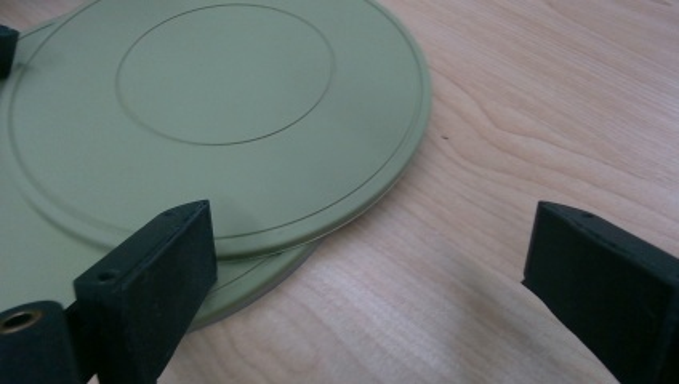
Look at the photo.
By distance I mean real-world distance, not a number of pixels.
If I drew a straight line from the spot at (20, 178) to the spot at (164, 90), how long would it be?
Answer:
50 mm
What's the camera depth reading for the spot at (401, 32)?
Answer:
149 mm
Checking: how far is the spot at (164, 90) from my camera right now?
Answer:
114 mm
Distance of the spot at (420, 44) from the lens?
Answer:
175 mm
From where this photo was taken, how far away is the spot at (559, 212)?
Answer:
77 mm
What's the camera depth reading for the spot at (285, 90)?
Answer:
118 mm
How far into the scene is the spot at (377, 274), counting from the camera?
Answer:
113 mm
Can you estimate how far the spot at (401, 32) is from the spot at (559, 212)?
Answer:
105 mm
